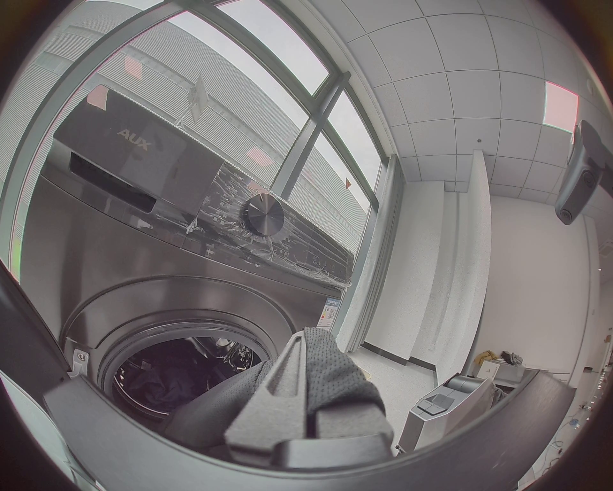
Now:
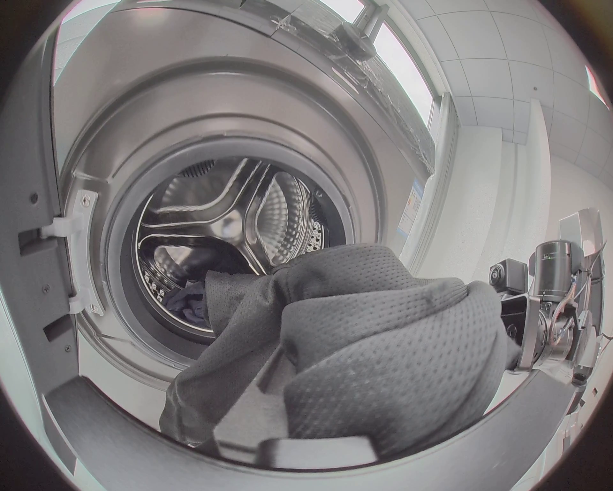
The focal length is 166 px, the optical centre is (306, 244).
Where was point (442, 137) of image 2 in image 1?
[387, 195]
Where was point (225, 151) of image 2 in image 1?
[165, 338]
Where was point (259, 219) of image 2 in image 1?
hidden
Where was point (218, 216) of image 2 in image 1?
hidden
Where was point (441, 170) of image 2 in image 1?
[386, 225]
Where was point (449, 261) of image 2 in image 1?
[398, 309]
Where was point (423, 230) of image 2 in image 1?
[370, 285]
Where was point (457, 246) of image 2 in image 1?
[405, 294]
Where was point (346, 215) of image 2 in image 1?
[258, 349]
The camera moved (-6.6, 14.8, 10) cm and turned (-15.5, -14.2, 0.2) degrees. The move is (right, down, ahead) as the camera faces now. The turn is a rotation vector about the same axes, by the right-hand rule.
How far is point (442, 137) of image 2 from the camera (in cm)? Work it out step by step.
Same point in image 1: (387, 195)
Lens distortion: too large to triangulate
Depth ≈ 136.0 cm
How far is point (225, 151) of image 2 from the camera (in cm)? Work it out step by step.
Same point in image 1: (165, 338)
Lens distortion: too large to triangulate
Depth ≈ 12.1 cm
